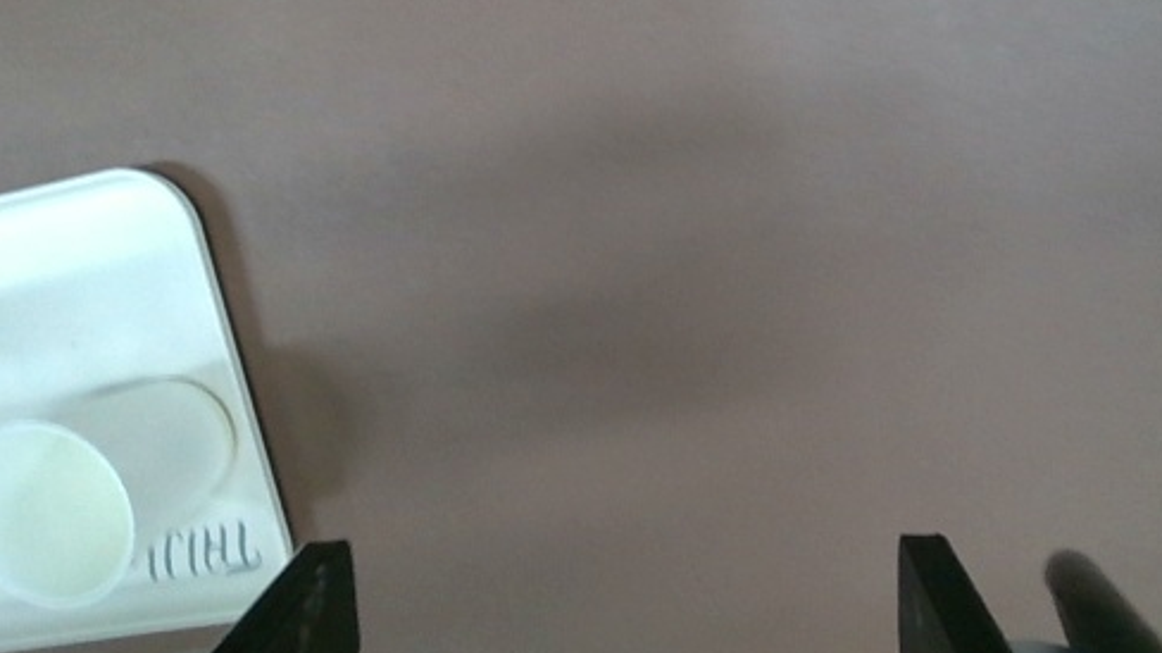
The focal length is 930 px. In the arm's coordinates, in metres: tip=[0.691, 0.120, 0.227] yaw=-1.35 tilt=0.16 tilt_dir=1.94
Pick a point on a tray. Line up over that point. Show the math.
Tray: pixel (60, 263)
Going straight down, the gripper lands at: (742, 282)
Error right in the picture: about -0.319 m
Error up in the picture: about 0.004 m
Picture right, in the arm's axes = (cos(yaw), sin(yaw)) = (cos(-1.35), sin(-1.35)) = (0.219, -0.976)
Picture up, in the arm's axes = (-sin(yaw), cos(yaw)) = (0.976, 0.219)
Move = error right * picture right + error up * picture up = -0.319 * (0.219, -0.976) + 0.004 * (0.976, 0.219) = (-0.066, 0.312) m
Goal = tip + move = (0.691, 0.120) + (-0.066, 0.312) = (0.625, 0.432) m
Length of the move = sqrt((-0.066)^2 + 0.312^2) = 0.319 m
Lined up before moving (within 0.02 m)? 0.319 >= 0.02, so no
